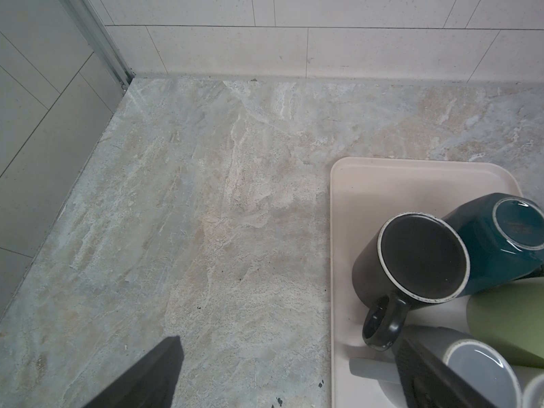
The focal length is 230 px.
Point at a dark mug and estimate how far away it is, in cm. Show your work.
Pixel: (505, 228)
Edges: (485, 195), (514, 279)
Size in the image = √((514 - 485)² + (279 - 195)²) = 89 px
Physical size ≈ 7.5 cm
Depth = focal length × physical size / size in the image = 230 × 7.5 / 89 = 19.4 cm
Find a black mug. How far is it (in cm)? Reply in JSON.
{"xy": [412, 265], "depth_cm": 19.6}
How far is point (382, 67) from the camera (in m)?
0.459
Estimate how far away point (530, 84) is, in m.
0.429
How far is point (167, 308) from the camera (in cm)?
27.9
